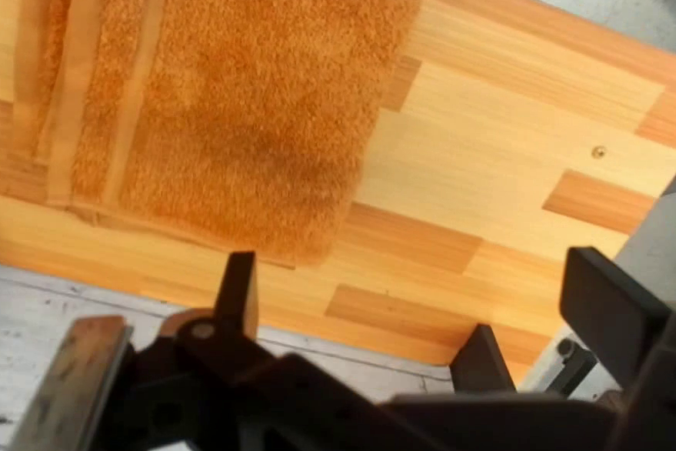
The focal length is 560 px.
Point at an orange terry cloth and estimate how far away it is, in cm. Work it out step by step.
Location: (219, 133)
Endpoints: (85, 42), (374, 121)
Apparent size = √((374 − 85)² + (121 − 42)²) = 300 px
True size ≈ 15.5 cm
Distance = focal length × true size / apparent size = 560 × 15.5 / 300 = 28.9 cm
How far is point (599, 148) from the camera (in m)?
0.32
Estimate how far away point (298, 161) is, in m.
0.32
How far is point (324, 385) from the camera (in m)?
0.09
